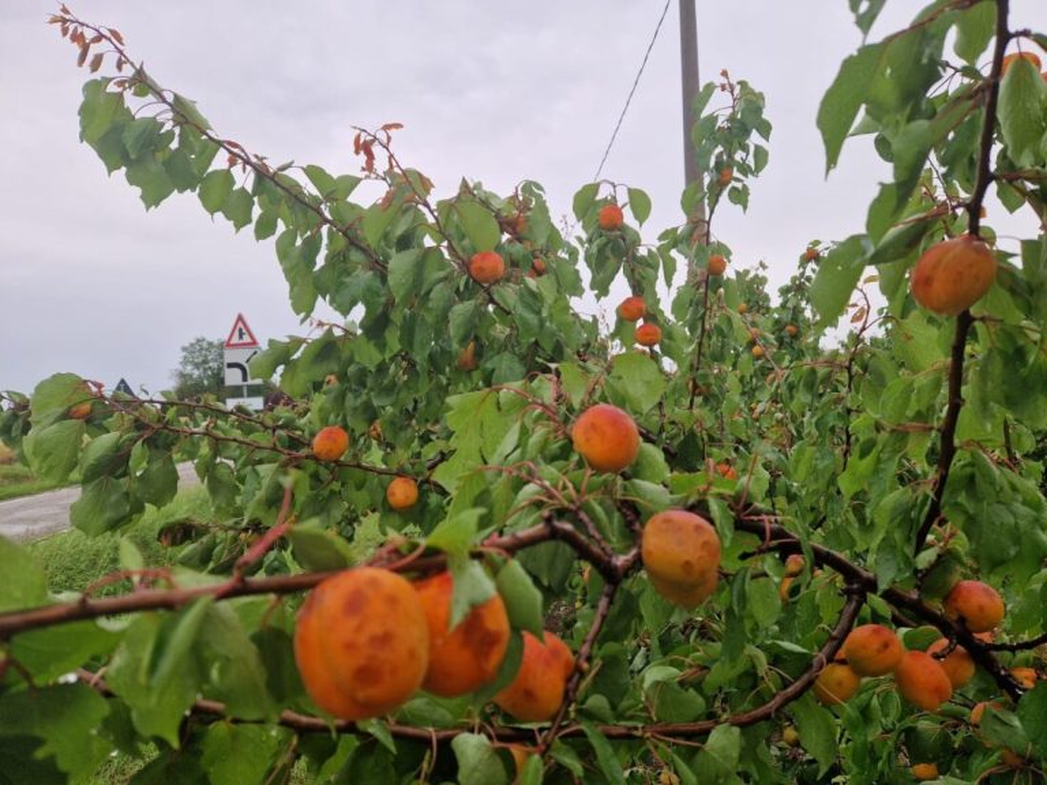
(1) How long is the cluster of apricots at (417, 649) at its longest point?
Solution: It's 3.8 inches long.
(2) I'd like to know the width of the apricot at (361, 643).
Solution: Maybe 1.8 inches.
